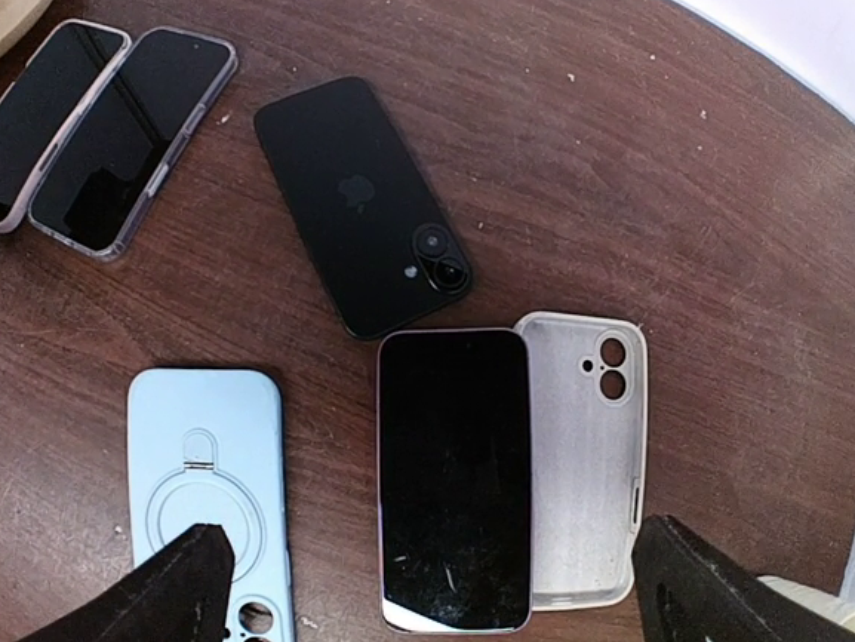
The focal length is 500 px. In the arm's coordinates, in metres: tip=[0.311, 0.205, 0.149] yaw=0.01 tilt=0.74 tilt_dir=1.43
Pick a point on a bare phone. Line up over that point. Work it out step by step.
Bare phone: at (454, 478)
Going straight down, the gripper lands at: (393, 498)
Gap right in the picture ≈ 0.028 m
Gap up in the picture ≈ 0.009 m
Picture right, in the arm's axes = (cos(yaw), sin(yaw)) = (cos(0.01), sin(0.01)) = (1.000, 0.010)
Picture up, in the arm's axes = (-sin(yaw), cos(yaw)) = (-0.010, 1.000)
Move = gap right × picture right + gap up × picture up = 0.028 × (1.000, 0.010) + 0.009 × (-0.010, 1.000) = (0.028, 0.009) m
New position = tip + move = (0.311, 0.205) + (0.028, 0.009) = (0.339, 0.214) m
Distance to move = √(0.028² + 0.009²) = 0.029 m
Lined up to begin with (within 0.02 m)? 0.029 ≥ 0.02, so no
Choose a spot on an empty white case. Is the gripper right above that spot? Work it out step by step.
Empty white case: at (583, 455)
Going straight down, the gripper lands at: (393, 498)
Gap right in the picture ≈ 0.096 m
Gap up in the picture ≈ 0.015 m
Picture right, in the arm's axes = (cos(yaw), sin(yaw)) = (cos(0.01), sin(0.01)) = (1.000, 0.010)
Picture up, in the arm's axes = (-sin(yaw), cos(yaw)) = (-0.010, 1.000)
Move = gap right × picture right + gap up × picture up = 0.096 × (1.000, 0.010) + 0.015 × (-0.010, 1.000) = (0.096, 0.016) m
New position = tip + move = (0.311, 0.205) + (0.096, 0.016) = (0.407, 0.221) m
Distance to move = √(0.096² + 0.016²) = 0.097 m
Lined up (within 0.02 m)? 0.097 ≥ 0.02, so no
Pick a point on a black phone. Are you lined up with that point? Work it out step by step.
Black phone: at (365, 203)
Going straight down, the gripper lands at: (393, 498)
Gap right in the picture ≈ -0.015 m
Gap up in the picture ≈ 0.144 m
Picture right, in the arm's axes = (cos(yaw), sin(yaw)) = (cos(0.01), sin(0.01)) = (1.000, 0.010)
Picture up, in the arm's axes = (-sin(yaw), cos(yaw)) = (-0.010, 1.000)
Move = gap right × picture right + gap up × picture up = -0.015 × (1.000, 0.010) + 0.144 × (-0.010, 1.000) = (-0.016, 0.144) m
New position = tip + move = (0.311, 0.205) + (-0.016, 0.144) = (0.295, 0.349) m
Distance to move = √((-0.016)² + 0.144²) = 0.145 m
Lined up (within 0.02 m)? 0.145 ≥ 0.02, so no
